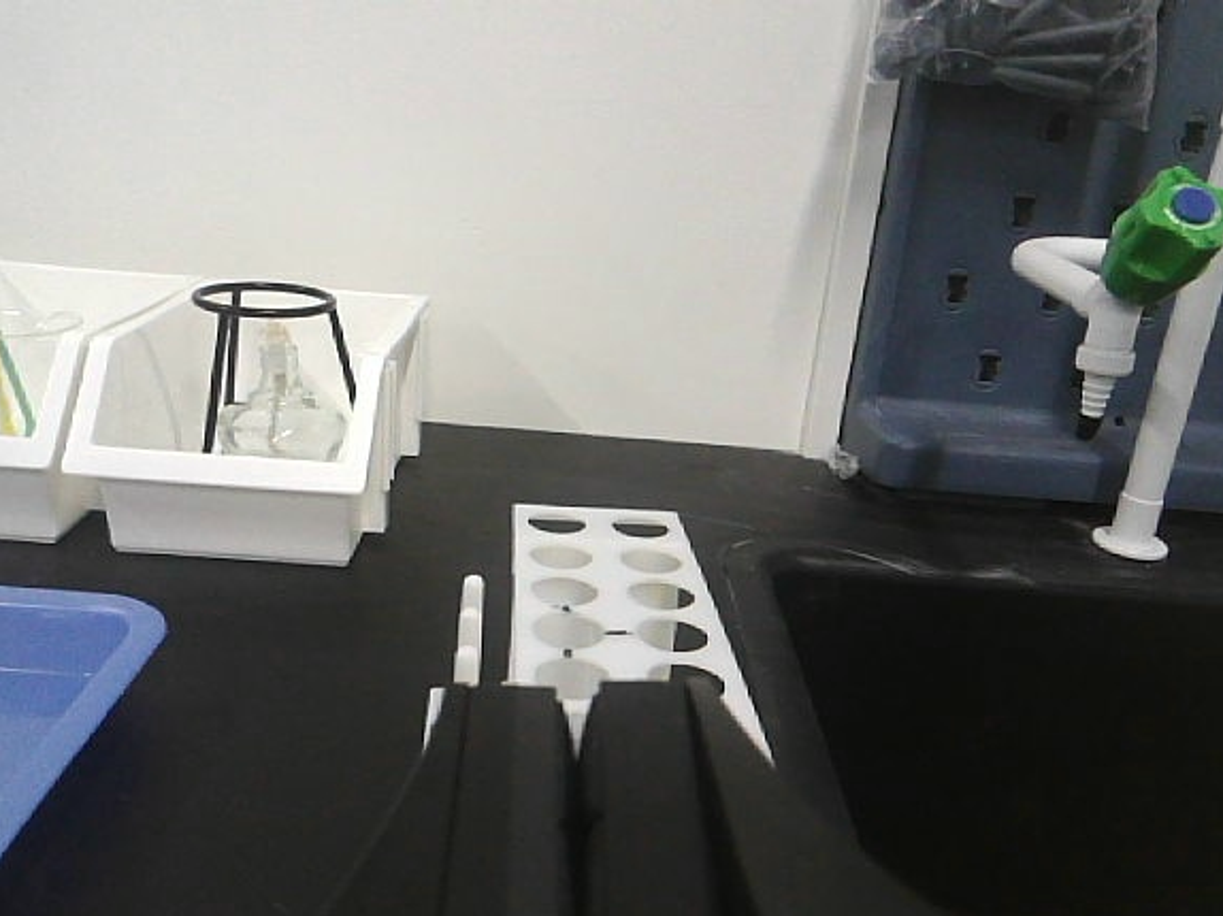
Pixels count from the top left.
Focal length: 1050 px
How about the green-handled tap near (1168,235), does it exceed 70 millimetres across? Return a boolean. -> False
